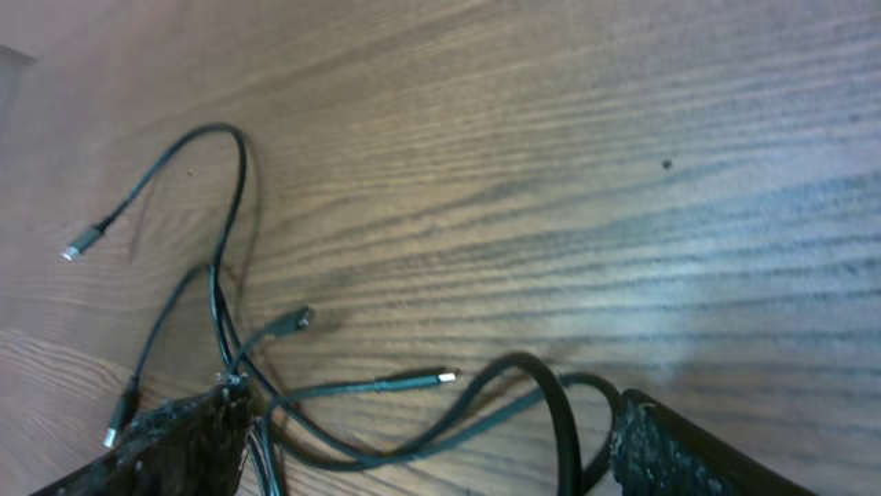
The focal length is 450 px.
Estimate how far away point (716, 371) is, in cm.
14.1
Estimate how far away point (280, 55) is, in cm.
30.5
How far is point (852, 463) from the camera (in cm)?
12.1
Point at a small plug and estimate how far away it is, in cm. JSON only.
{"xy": [127, 405], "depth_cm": 32.4}
